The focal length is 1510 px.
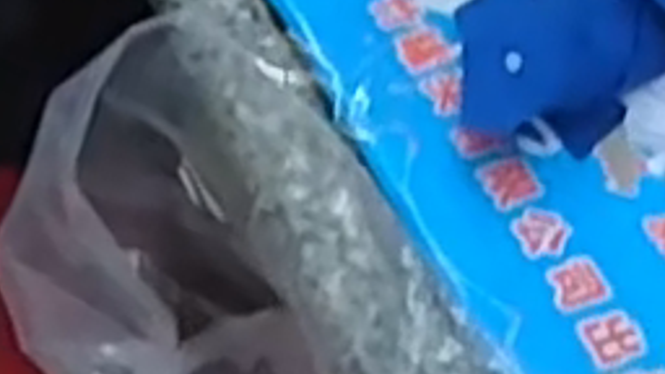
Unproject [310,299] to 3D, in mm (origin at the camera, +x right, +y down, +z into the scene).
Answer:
(-6, 30, 409)

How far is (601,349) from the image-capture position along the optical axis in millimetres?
382

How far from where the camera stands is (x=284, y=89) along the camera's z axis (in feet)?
1.487

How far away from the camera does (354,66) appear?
17.80 inches

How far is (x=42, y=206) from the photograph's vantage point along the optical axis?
0.507 metres

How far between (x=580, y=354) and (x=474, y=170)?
67 millimetres

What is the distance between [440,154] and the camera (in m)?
0.426

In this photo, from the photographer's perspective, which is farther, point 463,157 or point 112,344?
point 112,344

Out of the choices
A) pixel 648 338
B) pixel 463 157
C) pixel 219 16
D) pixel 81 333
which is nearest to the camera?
pixel 648 338

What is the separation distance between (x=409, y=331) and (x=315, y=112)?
81mm

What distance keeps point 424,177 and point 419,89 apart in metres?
0.032

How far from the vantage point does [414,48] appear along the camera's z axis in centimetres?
45.1

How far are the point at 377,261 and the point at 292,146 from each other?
0.158ft

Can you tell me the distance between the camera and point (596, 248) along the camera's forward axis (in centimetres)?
40.4

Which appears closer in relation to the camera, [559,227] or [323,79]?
[559,227]

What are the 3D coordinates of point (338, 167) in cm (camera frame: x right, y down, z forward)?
(0.2, -0.6, 43.1)

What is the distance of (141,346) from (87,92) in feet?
0.402

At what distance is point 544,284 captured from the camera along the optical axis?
1.301 feet

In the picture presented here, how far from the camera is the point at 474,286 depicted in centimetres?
39.6

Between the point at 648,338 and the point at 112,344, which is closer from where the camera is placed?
the point at 648,338

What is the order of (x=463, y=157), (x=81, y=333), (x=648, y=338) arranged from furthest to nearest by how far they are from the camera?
(x=81, y=333) > (x=463, y=157) > (x=648, y=338)

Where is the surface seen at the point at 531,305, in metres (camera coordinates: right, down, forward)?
(0.052, 0.031, 0.392)

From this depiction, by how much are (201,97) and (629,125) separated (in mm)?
129
